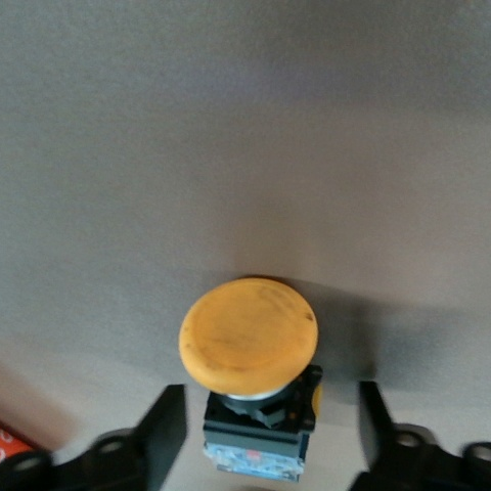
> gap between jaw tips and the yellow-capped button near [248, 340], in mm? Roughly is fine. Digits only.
68
